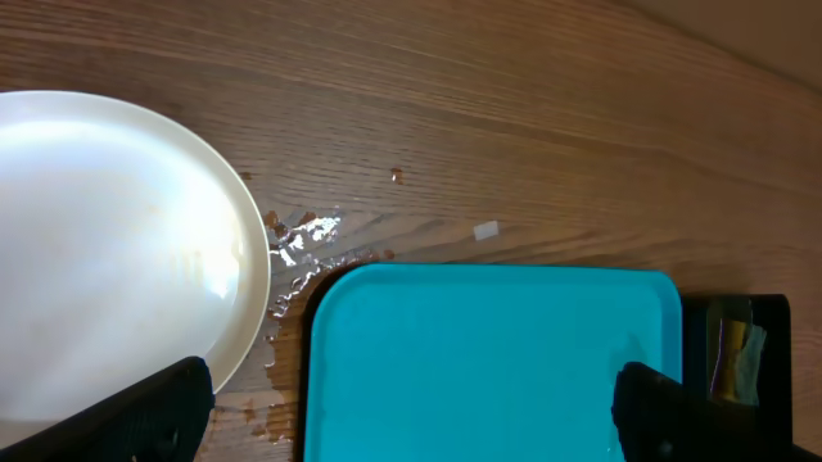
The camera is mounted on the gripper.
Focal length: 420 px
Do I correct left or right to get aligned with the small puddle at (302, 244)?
left
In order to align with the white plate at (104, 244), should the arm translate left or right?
left
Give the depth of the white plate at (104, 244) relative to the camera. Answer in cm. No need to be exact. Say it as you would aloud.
twenty-three centimetres
